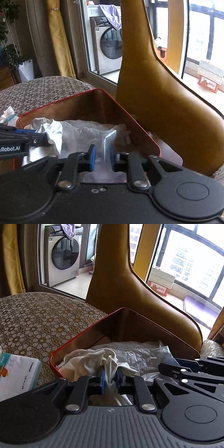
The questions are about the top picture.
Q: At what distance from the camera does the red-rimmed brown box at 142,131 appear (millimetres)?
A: It's roughly 164 mm from the lens.
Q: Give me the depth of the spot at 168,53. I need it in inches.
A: Roughly 23.9 in from the viewpoint.
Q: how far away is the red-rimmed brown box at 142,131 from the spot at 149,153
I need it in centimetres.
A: 3.2 cm
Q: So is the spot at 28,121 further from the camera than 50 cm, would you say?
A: no
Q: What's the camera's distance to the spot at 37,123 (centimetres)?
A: The camera is 17.8 cm from the spot at 37,123.
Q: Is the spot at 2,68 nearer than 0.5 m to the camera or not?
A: no
